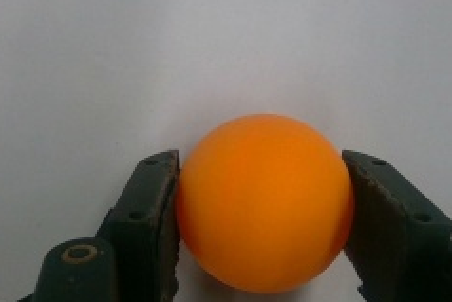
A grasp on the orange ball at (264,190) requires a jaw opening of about 0.034 m.
